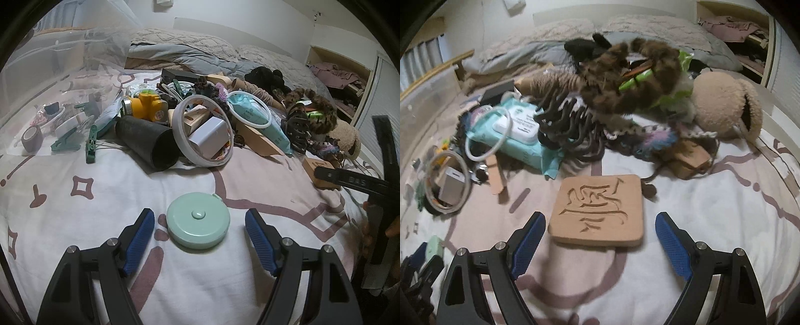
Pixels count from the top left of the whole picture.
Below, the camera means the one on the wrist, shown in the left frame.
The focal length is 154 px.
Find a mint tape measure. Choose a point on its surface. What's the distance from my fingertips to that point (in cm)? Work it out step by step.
Where the fingertips would meet: pixel (198, 211), depth ≈ 13.1 cm
Mint tape measure: pixel (198, 220), depth ≈ 10.6 cm
Ahead = object depth - fingertip depth = 10.6 - 13.1 = -2.5 cm
Right of the fingertips ≈ 0.0 cm
Down from the fingertips ≈ 0.1 cm
Distance = √(ahead² + right² + down²) = √((-2.5)² + 0.0² + 0.1²) = 2.5 cm
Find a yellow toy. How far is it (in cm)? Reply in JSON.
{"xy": [146, 105], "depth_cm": 22.1}
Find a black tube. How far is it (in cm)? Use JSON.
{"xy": [148, 141], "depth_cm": 14.3}
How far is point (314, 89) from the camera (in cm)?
79.0
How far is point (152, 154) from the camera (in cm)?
14.2
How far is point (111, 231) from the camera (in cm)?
9.3
